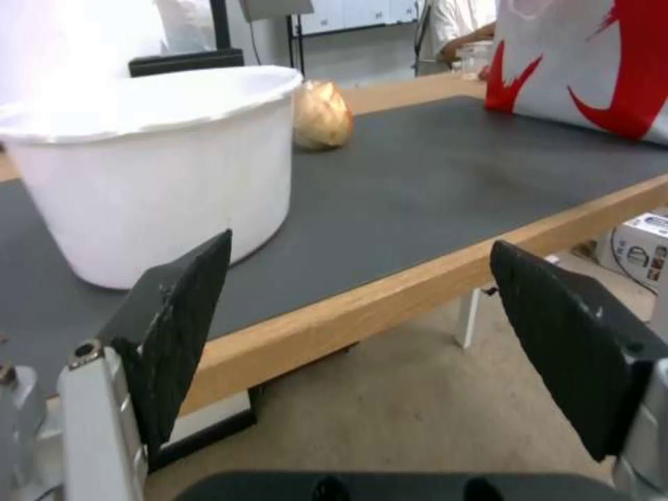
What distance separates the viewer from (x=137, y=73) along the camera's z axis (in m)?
0.600

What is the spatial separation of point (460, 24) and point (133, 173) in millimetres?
2395

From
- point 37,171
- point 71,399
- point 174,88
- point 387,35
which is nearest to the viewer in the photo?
point 71,399

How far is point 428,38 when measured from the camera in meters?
2.285

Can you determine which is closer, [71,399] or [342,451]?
[71,399]

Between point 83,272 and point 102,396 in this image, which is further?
point 83,272

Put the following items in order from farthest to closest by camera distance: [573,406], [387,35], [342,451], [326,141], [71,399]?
1. [387,35]
2. [342,451]
3. [326,141]
4. [573,406]
5. [71,399]

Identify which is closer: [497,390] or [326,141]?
[326,141]

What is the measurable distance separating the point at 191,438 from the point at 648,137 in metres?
1.180

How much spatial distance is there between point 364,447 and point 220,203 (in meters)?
0.952

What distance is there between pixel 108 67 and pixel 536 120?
31.84 inches

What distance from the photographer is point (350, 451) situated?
41.27 inches

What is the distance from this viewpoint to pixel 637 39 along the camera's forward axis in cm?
37.7

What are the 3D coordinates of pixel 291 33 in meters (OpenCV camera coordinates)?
(-0.319, -1.266, 2.601)

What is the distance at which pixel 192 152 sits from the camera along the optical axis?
8.97 inches

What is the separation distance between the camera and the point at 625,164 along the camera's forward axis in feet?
1.290

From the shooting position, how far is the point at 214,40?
67.3cm

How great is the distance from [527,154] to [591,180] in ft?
0.260

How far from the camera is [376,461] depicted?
3.348 feet

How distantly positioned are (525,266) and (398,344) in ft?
4.247

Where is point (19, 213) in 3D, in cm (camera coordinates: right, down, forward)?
(-36.0, -3.4, 38.6)

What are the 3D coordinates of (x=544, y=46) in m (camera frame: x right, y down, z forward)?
(0.296, -0.216, 0.468)

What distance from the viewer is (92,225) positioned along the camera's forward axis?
23.3 cm
